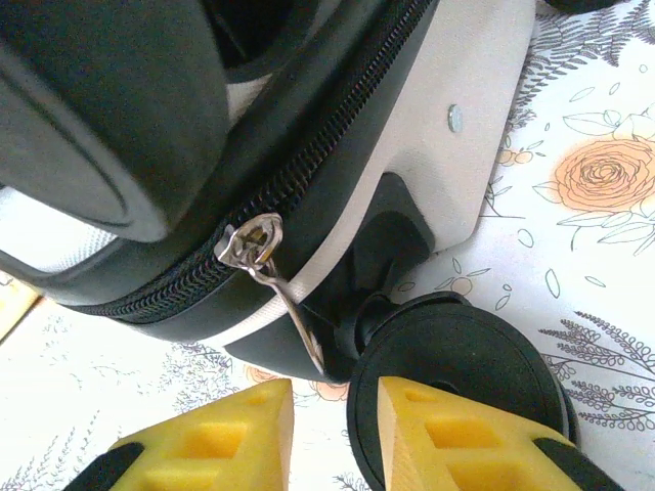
Is the black zipper @ (187, 281) left or right of the gripper, and by how much? Roughly is fine.

Left 3 cm

How far back from the lens is the black zipper @ (187, 281)? Roughly is fine.

8 cm

